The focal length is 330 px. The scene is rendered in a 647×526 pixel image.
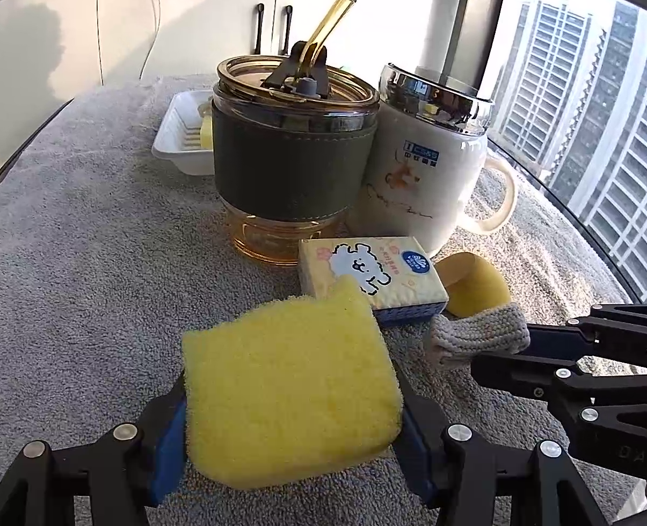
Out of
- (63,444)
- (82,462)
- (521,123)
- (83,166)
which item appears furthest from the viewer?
(521,123)

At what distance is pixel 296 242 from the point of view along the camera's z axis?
18.9 cm

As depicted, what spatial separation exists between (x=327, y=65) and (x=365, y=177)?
0.248 ft

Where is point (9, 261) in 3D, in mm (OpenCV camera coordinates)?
(-227, -6, 161)

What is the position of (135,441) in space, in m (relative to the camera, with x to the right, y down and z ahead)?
(-0.045, 0.044, 0.063)

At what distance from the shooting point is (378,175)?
195 millimetres

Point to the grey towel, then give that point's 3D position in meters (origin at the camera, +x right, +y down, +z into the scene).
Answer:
(51,287), at (-0.170, 0.013, 0.157)

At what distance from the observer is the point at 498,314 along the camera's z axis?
15.3 cm

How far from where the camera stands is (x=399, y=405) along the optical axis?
9.3 centimetres

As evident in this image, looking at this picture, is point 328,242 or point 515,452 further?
point 328,242

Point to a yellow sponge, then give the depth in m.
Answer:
[288, 385], 0.092 m

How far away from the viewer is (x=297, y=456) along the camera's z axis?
81mm

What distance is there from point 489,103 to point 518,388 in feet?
0.51

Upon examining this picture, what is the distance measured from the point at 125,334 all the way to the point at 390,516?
0.513ft

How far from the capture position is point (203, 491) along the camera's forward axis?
105 millimetres

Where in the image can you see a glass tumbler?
[293, 153]

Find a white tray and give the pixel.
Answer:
(180,142)

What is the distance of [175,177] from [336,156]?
0.570 ft

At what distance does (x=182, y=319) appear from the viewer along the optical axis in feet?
0.54

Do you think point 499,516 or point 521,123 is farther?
point 521,123

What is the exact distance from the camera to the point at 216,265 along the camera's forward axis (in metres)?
0.20
